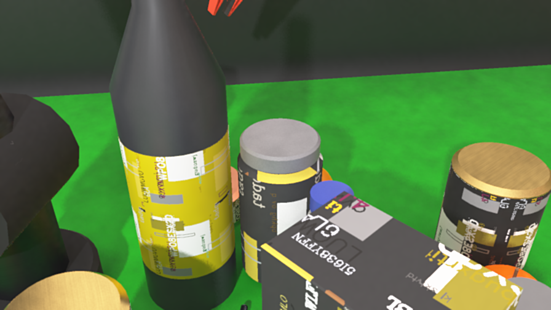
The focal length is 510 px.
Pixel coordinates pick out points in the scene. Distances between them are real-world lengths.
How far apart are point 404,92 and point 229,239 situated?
1.477 ft

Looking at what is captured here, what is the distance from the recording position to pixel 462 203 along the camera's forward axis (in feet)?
1.272

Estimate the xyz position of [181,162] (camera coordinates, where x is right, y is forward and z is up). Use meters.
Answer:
(-0.061, 0.330, -0.005)

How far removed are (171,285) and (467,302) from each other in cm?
24.6

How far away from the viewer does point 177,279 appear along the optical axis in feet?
1.265

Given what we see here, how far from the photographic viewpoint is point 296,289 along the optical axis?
0.226 meters

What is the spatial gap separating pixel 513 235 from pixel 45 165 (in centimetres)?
34.0

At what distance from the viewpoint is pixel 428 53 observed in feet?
2.791

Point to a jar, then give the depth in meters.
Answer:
[274,182], 0.367 meters

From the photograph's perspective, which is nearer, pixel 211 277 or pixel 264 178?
pixel 264 178

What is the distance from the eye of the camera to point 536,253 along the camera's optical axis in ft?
1.527

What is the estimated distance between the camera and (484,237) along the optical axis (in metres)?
0.386

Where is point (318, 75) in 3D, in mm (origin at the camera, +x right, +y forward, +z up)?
(72, 843, 132)

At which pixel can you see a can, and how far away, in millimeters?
(493,203), 369 millimeters

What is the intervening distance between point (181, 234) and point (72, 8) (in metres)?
0.506

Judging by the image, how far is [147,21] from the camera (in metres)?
0.299

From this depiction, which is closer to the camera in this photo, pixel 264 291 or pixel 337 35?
pixel 264 291

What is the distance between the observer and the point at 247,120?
0.679 metres

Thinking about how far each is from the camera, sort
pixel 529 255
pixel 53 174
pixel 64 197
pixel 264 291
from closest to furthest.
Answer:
pixel 264 291
pixel 53 174
pixel 529 255
pixel 64 197
